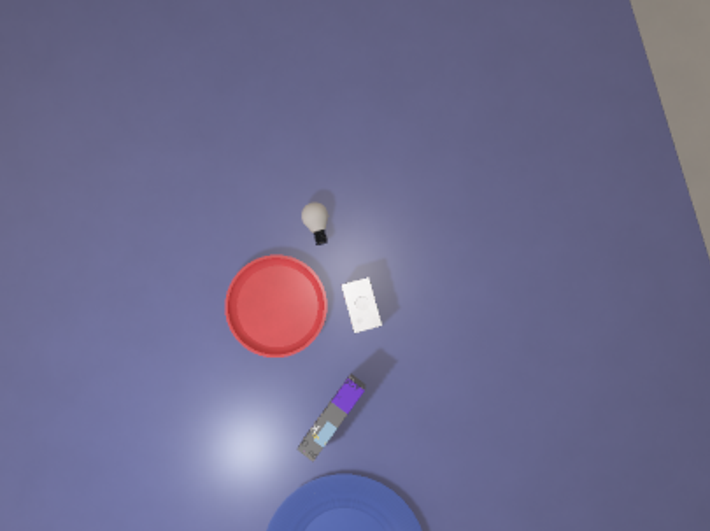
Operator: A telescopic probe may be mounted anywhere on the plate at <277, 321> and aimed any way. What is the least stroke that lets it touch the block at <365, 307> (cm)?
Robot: Around 2.3 centimetres.
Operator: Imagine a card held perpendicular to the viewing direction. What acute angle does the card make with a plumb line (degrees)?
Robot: Around 85°.
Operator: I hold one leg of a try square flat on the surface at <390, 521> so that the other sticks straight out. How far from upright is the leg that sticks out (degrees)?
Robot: Around 16°.
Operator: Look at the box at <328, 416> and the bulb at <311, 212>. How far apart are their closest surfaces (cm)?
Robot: Around 16.8 centimetres.
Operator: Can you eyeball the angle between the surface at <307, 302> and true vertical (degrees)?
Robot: Around 89°.
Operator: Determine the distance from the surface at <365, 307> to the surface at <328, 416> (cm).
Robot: Around 14.3 centimetres.
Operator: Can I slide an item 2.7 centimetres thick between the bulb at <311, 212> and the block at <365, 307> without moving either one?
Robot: Yes.
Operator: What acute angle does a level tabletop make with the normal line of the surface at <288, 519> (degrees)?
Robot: Around 79°.
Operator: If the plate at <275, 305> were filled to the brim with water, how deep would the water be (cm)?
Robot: Around 1.4 centimetres.
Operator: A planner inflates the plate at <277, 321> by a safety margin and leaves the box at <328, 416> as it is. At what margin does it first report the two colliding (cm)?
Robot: Around 6.2 centimetres.
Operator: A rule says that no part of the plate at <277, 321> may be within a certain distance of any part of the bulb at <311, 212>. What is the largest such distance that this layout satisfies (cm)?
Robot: Around 2.7 centimetres.
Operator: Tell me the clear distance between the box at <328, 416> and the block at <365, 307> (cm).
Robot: Around 5.1 centimetres.
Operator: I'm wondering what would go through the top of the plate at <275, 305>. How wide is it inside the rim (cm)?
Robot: Around 12.3 centimetres.
